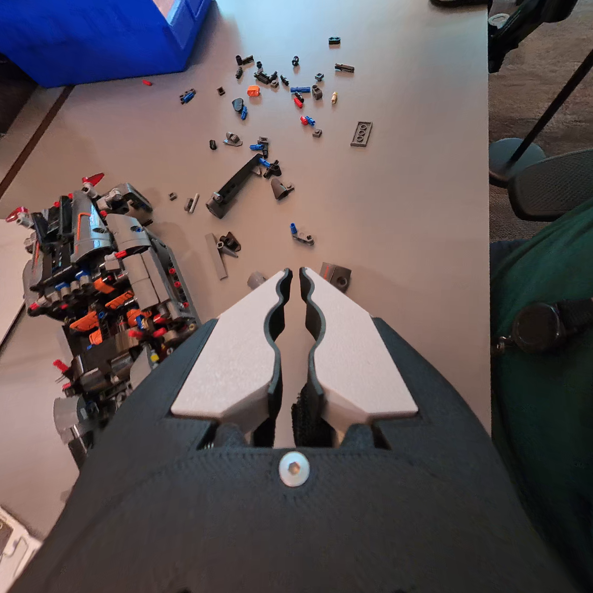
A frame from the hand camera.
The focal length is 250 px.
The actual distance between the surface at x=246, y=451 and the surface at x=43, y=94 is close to 0.644m.
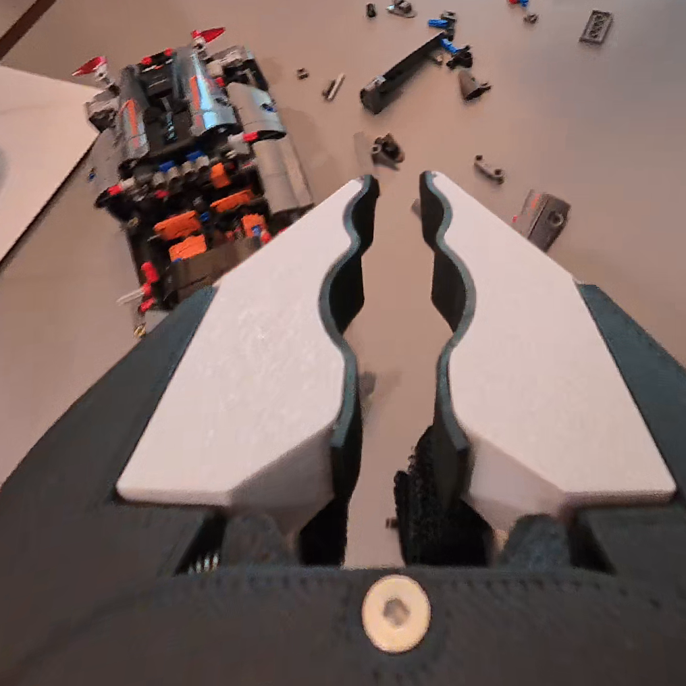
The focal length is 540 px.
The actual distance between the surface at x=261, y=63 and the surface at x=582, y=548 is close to 0.414m.
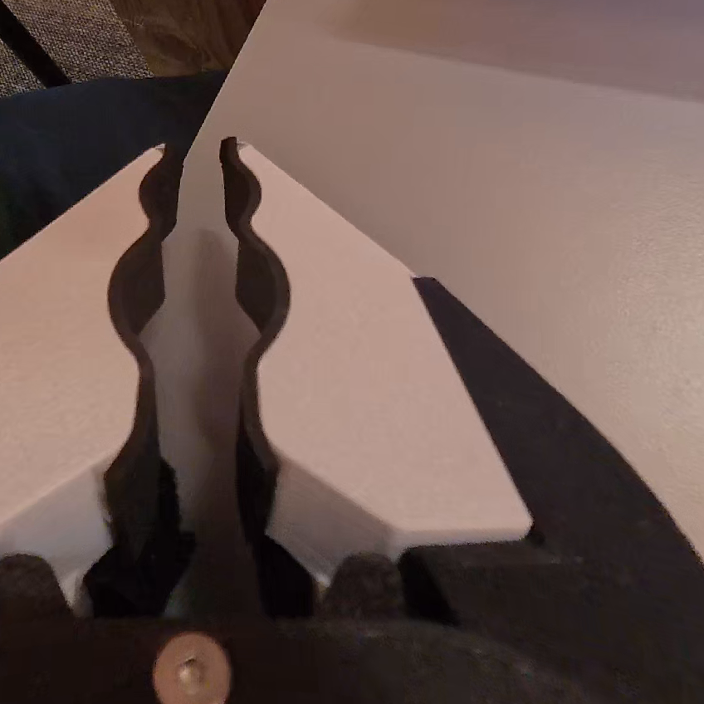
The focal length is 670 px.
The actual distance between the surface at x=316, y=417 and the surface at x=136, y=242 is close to 0.039m.
